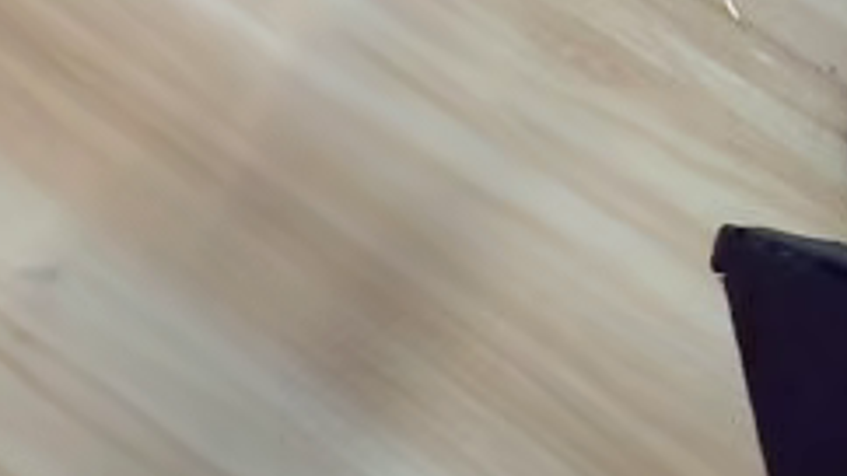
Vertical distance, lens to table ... 318 mm.
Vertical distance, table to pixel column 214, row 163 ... 0 mm.
